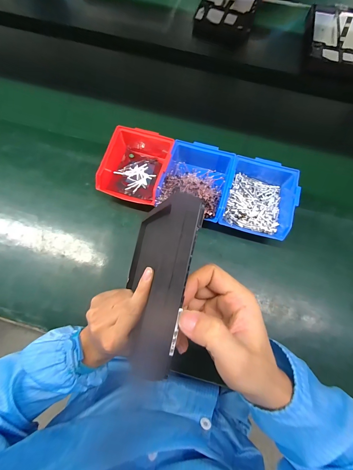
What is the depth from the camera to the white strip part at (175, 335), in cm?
18.7
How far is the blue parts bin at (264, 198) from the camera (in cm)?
44.2
